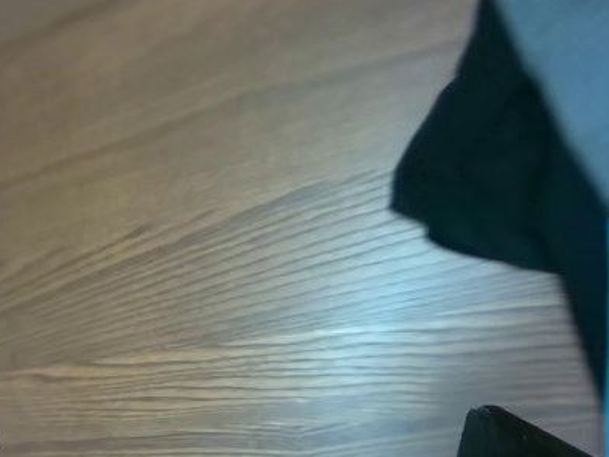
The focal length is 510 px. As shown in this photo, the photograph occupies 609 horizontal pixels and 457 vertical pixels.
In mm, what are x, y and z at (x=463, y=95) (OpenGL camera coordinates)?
(115, 97, -395)

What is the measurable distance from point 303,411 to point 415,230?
168mm

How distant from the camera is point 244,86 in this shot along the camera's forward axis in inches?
18.28

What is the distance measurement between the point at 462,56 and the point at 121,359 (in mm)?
386

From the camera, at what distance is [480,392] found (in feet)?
1.238

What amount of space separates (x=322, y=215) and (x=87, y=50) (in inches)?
12.58

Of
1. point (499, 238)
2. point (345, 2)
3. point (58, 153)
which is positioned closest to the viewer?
point (499, 238)

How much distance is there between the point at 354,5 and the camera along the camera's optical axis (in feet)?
1.472

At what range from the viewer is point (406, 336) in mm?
395

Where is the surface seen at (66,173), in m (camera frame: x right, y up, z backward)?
(-0.251, 0.059, -0.502)

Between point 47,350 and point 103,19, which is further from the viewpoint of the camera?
point 103,19

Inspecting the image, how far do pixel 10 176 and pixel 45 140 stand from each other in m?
0.060

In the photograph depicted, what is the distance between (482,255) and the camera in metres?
0.391

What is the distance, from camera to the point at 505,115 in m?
0.386

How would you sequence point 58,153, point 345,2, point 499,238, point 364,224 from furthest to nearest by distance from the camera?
point 58,153, point 345,2, point 364,224, point 499,238

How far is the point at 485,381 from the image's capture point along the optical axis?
14.87 inches

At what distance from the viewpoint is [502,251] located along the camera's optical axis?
380mm

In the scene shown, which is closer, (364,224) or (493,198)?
(493,198)

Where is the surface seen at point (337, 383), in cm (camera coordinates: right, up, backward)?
(2.5, -12.2, -40.2)

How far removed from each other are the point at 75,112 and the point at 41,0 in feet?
0.388

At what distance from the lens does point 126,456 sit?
1.428 feet

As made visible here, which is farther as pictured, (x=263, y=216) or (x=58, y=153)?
(x=58, y=153)

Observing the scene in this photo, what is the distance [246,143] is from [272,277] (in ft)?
0.404
